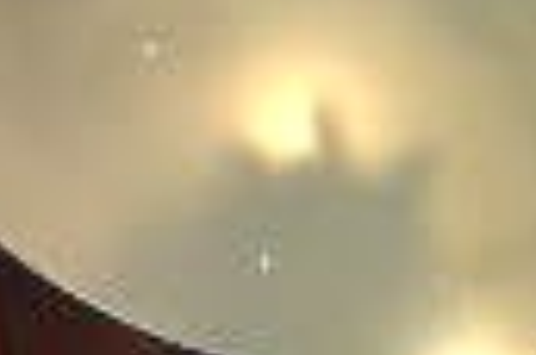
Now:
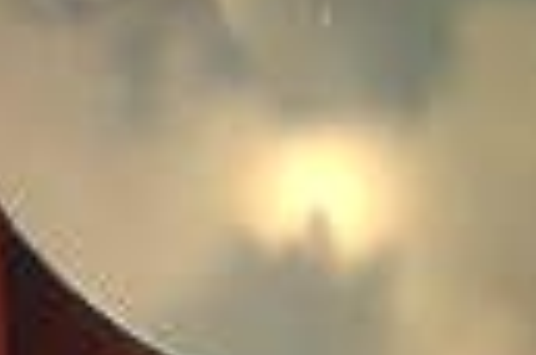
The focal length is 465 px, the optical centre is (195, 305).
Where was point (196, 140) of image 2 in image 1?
[150, 69]
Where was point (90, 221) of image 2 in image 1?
[35, 182]
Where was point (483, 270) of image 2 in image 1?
[509, 199]
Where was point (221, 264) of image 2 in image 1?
[196, 217]
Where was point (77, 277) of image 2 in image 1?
[29, 250]
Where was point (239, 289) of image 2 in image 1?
[221, 245]
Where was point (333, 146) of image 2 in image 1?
[319, 60]
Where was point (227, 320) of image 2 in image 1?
[210, 283]
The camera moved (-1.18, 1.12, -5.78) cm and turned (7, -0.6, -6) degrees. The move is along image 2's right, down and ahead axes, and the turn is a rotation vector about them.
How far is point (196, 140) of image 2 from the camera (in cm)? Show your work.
Same point in image 1: (150, 69)
Lens distortion: too large to triangulate
Estimated depth ≈ 34.3 cm
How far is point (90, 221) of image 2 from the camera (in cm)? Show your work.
Same point in image 1: (35, 182)
Lens distortion: too large to triangulate
Estimated depth ≈ 35.7 cm
